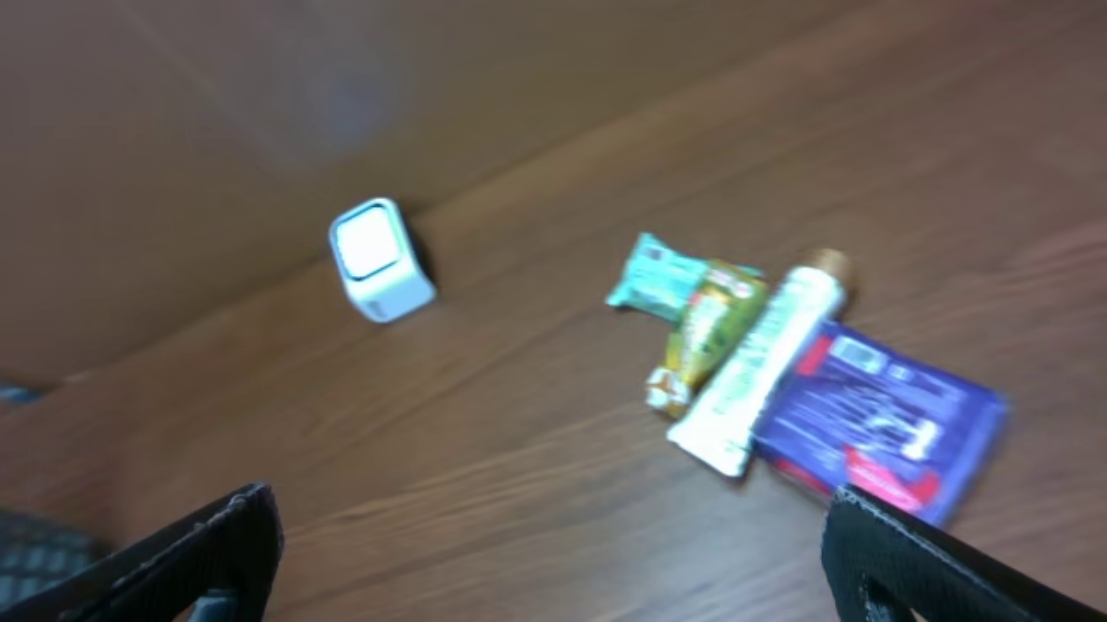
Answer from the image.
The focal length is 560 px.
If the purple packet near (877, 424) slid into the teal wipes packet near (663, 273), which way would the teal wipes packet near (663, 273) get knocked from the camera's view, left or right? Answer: left
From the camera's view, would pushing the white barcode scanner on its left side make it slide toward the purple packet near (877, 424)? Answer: yes
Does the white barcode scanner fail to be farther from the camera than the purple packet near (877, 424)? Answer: no
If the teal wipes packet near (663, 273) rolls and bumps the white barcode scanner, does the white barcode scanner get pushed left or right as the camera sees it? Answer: left
